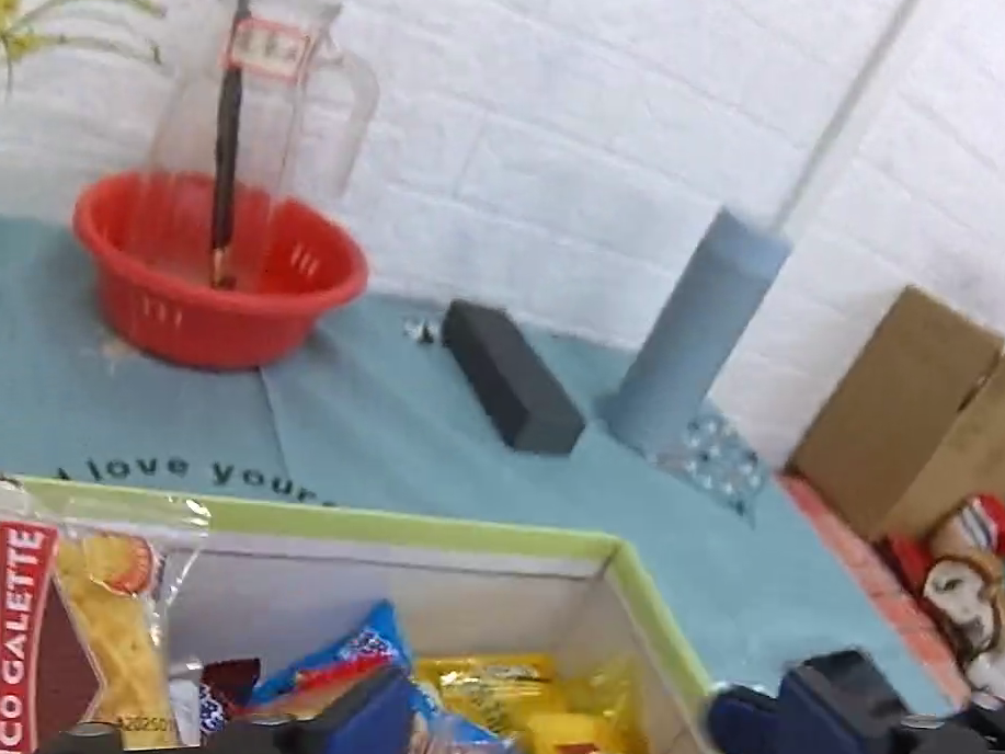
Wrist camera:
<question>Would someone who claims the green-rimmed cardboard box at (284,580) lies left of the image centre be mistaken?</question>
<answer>No</answer>
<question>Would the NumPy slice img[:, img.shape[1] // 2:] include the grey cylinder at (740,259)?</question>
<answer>Yes</answer>
